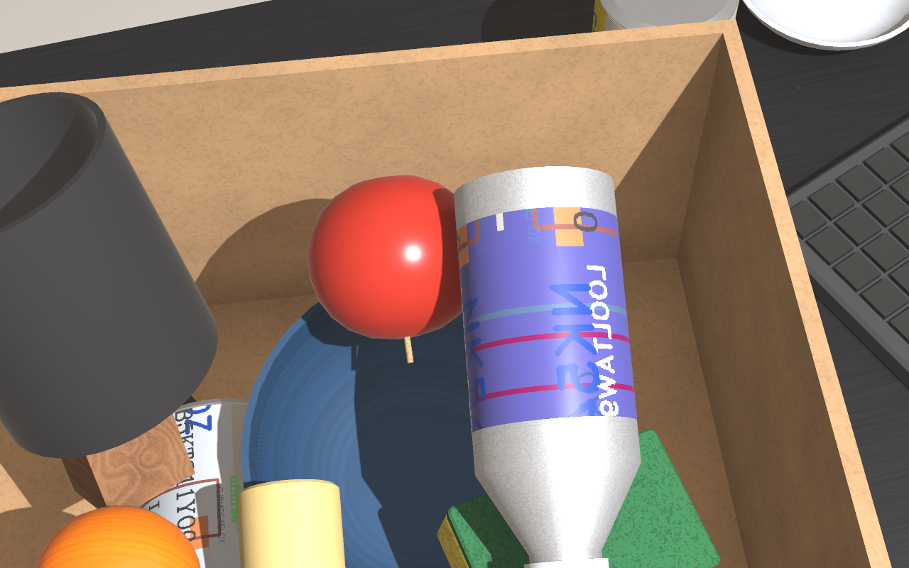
(1) Distance of point x=316, y=356 from the lens (m)? Just the number.
Solution: 0.638
(2) Checking: how far is the bottle at pixel x=548, y=357 from my camera right now (m)? Just the number.
Solution: 0.526
(3) Please tell me the depth of point x=655, y=227 as seen from the camera. Measure in m. Just the number.
Solution: 0.733
(4) What's the range from the camera to point x=547, y=214 (m)? Just the number.
Solution: 0.536
(5) Length of the straight line joining the bottle at pixel x=548, y=357 and point x=547, y=214 (m)? Just the number.
Solution: 0.051
(6) How far is point x=518, y=268 located from point x=316, y=356 (m)? Just the number.
Solution: 0.136
